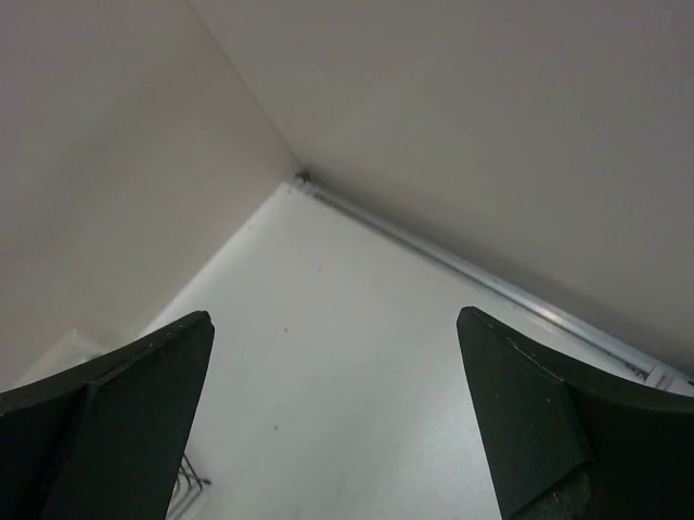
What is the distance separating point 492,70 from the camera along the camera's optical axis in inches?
12.70

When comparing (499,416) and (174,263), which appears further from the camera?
(174,263)

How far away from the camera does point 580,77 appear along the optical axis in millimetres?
276

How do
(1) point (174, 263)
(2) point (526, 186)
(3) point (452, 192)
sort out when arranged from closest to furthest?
1. (2) point (526, 186)
2. (3) point (452, 192)
3. (1) point (174, 263)

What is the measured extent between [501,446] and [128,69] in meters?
0.645

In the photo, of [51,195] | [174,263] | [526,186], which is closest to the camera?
[526,186]

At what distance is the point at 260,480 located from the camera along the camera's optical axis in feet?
1.750

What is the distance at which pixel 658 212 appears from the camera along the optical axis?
321mm

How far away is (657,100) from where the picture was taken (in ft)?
0.831

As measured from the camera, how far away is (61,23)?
50.3 centimetres

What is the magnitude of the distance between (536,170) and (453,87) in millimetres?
103

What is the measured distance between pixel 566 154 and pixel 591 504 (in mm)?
324

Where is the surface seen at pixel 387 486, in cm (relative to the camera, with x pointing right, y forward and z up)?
(4.3, 47.2, -24.9)

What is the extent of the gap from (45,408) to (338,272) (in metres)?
0.592

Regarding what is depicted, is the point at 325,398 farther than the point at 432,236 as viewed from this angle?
No

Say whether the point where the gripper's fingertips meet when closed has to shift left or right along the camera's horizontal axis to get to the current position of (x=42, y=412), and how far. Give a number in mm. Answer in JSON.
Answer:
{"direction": "left", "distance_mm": 44}

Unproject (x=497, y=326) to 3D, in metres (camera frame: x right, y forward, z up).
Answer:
(0.041, 0.119, -0.018)

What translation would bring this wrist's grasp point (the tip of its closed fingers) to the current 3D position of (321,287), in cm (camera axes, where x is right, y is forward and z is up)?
(-3.7, 50.8, -1.8)

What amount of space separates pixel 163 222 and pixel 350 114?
1.207ft

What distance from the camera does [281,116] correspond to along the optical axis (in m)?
0.685

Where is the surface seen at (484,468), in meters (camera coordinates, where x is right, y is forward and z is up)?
(0.142, 0.446, -0.216)

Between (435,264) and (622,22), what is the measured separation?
15.56 inches

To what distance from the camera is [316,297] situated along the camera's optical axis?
65.2cm

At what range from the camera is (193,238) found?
0.746m

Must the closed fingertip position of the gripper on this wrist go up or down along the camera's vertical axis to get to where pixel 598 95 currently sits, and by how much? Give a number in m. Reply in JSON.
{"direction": "up", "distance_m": 0.129}

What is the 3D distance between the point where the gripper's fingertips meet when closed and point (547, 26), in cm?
24.0
